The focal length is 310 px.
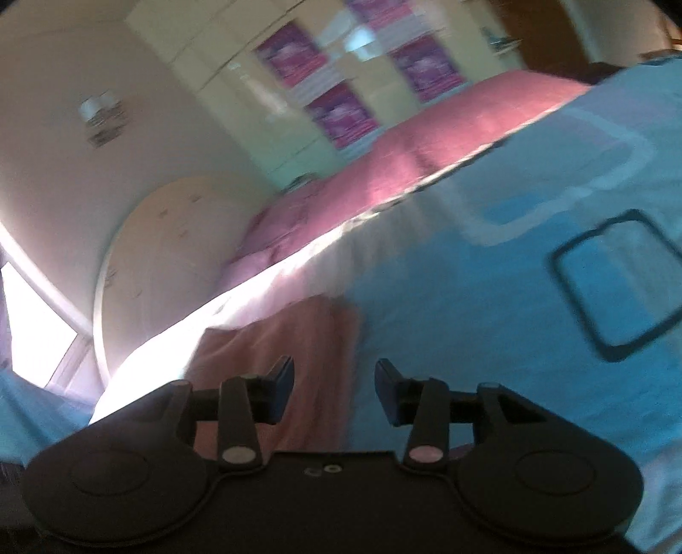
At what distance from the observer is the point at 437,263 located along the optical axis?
30.9cm

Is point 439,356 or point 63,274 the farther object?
point 63,274

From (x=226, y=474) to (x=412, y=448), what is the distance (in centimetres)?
3.8

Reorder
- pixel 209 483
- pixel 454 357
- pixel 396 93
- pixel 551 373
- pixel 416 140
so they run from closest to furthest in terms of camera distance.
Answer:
pixel 209 483 < pixel 551 373 < pixel 454 357 < pixel 416 140 < pixel 396 93

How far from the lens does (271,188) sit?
2.564 m

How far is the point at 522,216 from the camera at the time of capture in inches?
10.48

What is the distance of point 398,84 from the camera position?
202.9 centimetres

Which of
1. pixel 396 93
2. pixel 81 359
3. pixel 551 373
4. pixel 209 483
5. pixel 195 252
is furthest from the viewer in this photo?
pixel 396 93

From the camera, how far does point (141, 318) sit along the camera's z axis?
1.183m

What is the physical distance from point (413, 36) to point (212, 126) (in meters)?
1.737

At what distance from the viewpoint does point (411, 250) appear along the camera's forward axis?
35.1 cm

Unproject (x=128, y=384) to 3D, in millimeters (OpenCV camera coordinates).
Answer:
(-588, 265, 737)

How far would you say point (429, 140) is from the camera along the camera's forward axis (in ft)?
3.931

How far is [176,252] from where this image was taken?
4.847ft

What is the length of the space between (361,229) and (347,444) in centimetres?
31.7

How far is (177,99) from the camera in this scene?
1.950 metres

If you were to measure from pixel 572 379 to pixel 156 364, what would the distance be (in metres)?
0.800

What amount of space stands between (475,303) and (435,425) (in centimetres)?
20.0

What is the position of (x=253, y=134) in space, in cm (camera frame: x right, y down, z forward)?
(-69.2, -131.6, 238.5)

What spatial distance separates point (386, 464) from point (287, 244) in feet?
4.722

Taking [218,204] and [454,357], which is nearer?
[454,357]

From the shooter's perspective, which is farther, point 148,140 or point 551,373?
point 148,140

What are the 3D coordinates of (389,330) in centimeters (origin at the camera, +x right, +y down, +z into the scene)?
(5.0, 3.6, 29.1)
